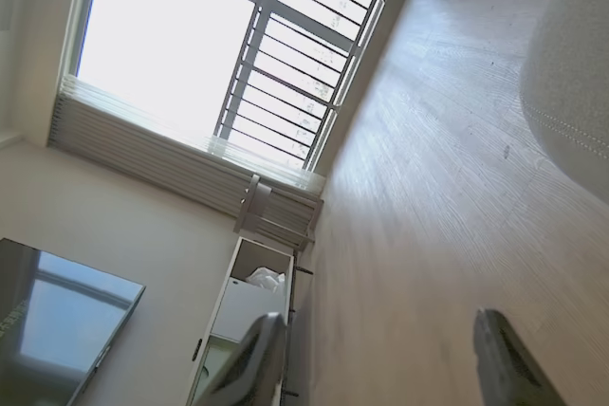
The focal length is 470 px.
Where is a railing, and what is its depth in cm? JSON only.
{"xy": [320, 5], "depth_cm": 318.0}
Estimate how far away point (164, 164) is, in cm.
339.0
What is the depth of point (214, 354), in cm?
192.4
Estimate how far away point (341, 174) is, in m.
3.140
